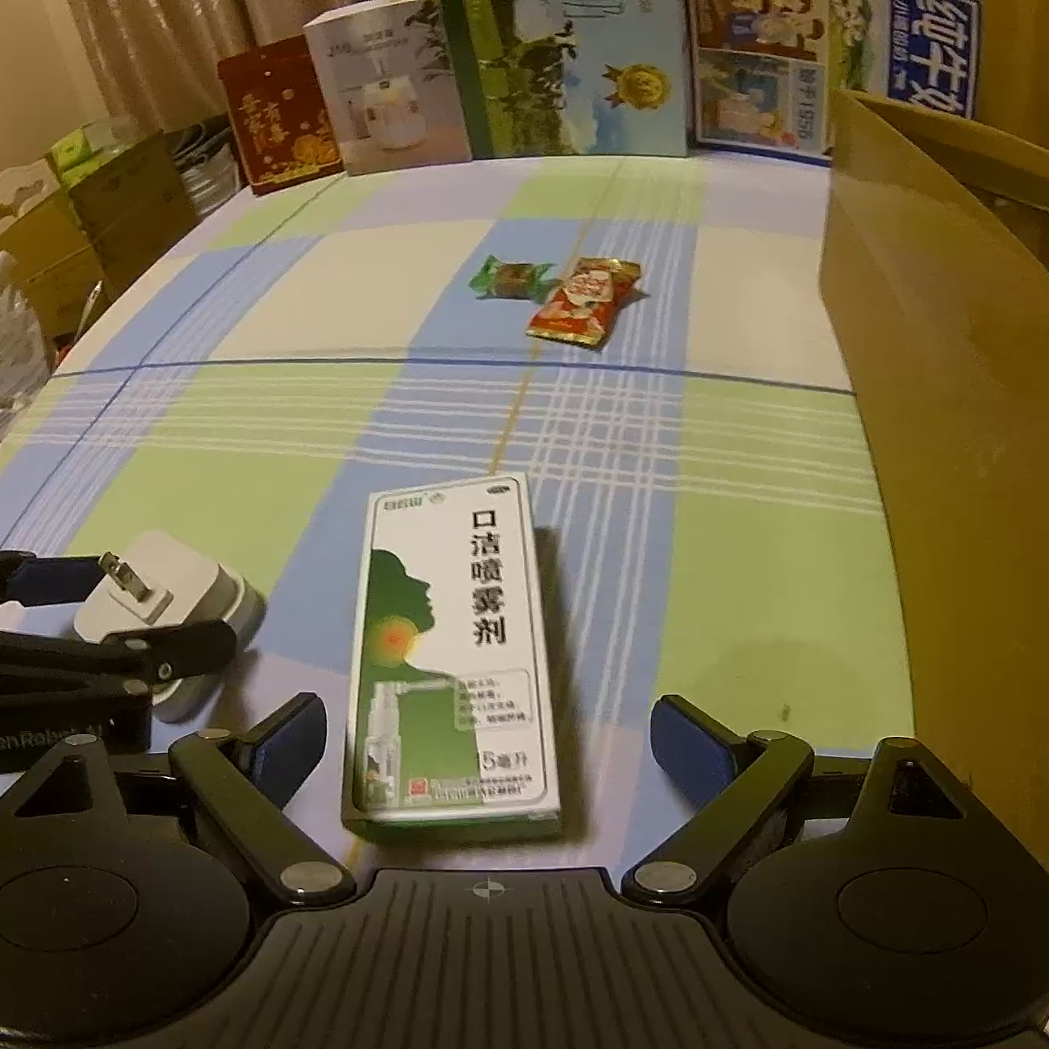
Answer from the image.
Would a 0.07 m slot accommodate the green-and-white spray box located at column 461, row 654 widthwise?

yes

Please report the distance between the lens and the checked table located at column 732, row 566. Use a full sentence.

The distance between the lens and the checked table located at column 732, row 566 is 20.0 cm.

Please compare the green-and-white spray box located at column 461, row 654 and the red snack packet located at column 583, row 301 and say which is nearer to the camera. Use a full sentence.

Looking at the green-and-white spray box located at column 461, row 654 and the red snack packet located at column 583, row 301, what sits nearer the lens is the green-and-white spray box.

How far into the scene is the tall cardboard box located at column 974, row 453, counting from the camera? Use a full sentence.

Looking through the camera, the tall cardboard box located at column 974, row 453 is about 12.2 cm away.

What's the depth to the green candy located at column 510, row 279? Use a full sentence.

From the lens, the green candy located at column 510, row 279 is about 31.2 cm away.

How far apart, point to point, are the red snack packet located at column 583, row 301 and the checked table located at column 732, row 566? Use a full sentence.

The actual distance between the red snack packet located at column 583, row 301 and the checked table located at column 732, row 566 is close to 16.2 cm.

